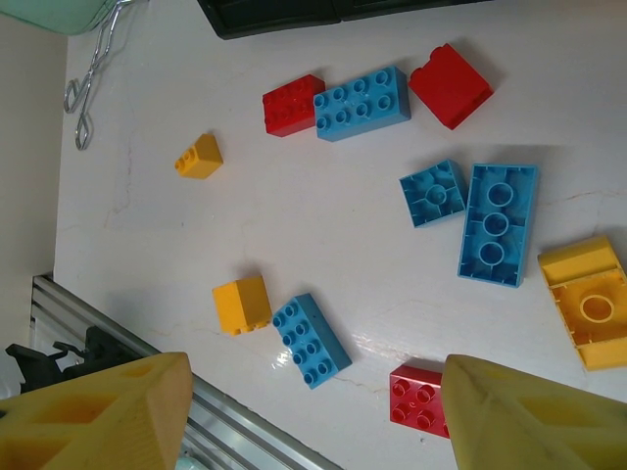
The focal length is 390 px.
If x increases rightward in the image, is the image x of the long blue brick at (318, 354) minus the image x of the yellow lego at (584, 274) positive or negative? Negative.
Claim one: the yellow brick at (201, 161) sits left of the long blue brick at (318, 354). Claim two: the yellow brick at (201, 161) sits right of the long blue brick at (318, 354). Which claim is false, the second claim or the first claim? The second claim.
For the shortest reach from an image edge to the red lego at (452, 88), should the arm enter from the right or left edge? Right.
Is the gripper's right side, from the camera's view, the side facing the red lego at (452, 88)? Yes.
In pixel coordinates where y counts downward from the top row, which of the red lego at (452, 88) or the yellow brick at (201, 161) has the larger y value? The yellow brick.
